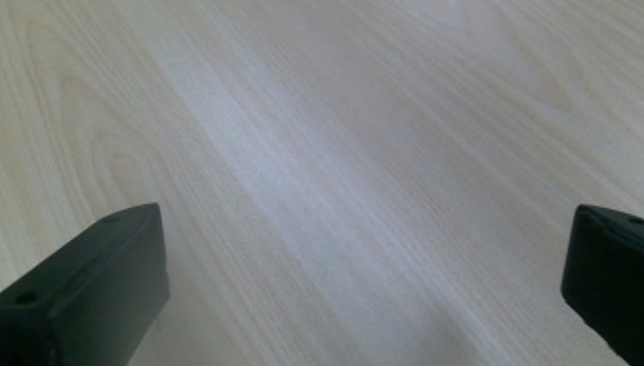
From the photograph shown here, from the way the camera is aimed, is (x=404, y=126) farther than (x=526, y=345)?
Yes

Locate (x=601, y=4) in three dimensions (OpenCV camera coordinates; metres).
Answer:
(0.135, -0.086, 0.199)

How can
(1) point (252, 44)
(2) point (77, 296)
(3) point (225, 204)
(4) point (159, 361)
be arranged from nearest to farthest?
1. (2) point (77, 296)
2. (4) point (159, 361)
3. (3) point (225, 204)
4. (1) point (252, 44)

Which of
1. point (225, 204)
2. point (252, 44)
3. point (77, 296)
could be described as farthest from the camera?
point (252, 44)

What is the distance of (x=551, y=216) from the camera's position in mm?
151

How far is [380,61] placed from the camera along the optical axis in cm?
18.4

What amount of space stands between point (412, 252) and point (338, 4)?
0.411ft

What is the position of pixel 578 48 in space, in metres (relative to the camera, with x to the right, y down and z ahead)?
(0.116, -0.061, 0.187)

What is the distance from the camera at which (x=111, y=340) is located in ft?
0.232

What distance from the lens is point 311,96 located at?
0.176 m

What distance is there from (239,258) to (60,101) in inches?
4.20

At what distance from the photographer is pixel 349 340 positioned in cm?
13.3

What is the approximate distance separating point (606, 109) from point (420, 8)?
93 mm

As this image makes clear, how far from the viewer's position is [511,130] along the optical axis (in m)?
0.167

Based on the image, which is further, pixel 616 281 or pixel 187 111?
pixel 187 111

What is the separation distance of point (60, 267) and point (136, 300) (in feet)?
0.058

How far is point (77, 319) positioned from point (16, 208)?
0.403 ft

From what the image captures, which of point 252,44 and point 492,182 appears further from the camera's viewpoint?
point 252,44

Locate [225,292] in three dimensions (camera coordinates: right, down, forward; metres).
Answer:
(-0.033, 0.037, 0.140)

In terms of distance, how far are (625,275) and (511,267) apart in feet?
0.227

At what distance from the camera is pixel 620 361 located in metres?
0.128

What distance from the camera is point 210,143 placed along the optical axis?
166 millimetres

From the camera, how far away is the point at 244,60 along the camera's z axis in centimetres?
18.5
